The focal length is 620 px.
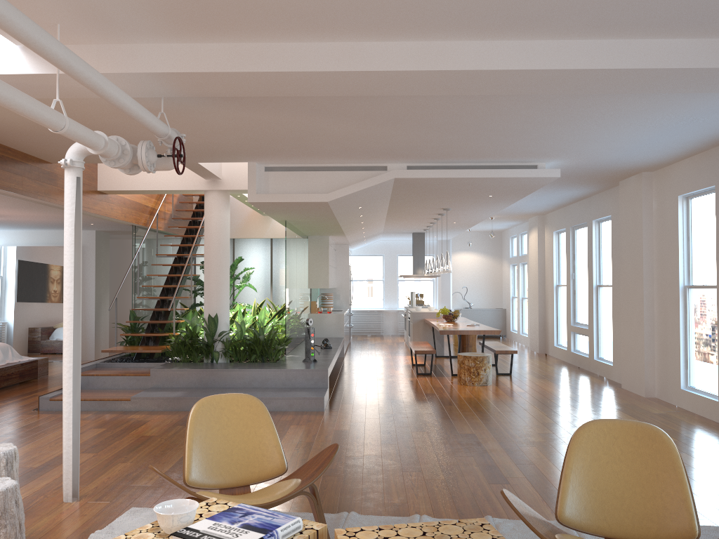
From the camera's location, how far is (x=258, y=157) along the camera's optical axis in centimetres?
658

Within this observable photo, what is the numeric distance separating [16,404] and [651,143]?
734cm

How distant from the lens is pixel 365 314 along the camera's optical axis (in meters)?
16.7

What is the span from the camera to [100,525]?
3535 mm

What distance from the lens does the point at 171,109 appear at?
4.78 meters

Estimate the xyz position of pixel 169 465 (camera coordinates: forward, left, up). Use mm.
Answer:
(4693, 1432, -1479)

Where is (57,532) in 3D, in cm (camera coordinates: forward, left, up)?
(343, 167, -145)

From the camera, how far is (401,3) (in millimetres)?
3174

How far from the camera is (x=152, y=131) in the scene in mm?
4096

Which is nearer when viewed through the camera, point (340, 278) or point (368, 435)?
point (368, 435)

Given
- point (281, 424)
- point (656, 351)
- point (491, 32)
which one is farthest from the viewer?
point (656, 351)

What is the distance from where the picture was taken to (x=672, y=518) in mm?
2565

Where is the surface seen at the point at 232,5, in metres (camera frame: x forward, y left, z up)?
(3.19, 0.65, 1.36)

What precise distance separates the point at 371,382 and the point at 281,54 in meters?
5.76

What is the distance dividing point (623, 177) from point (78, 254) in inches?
256

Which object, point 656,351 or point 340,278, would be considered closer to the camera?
point 656,351

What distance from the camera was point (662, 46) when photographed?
3648 mm

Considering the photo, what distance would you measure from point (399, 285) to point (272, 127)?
11.7 metres

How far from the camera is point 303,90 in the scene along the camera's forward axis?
404 cm

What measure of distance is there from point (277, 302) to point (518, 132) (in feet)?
25.1

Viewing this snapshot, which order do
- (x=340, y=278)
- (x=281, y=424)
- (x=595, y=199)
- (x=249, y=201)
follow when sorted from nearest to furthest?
(x=281, y=424) < (x=249, y=201) < (x=595, y=199) < (x=340, y=278)

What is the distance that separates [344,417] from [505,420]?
1624 mm

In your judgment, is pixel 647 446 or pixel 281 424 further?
pixel 281 424
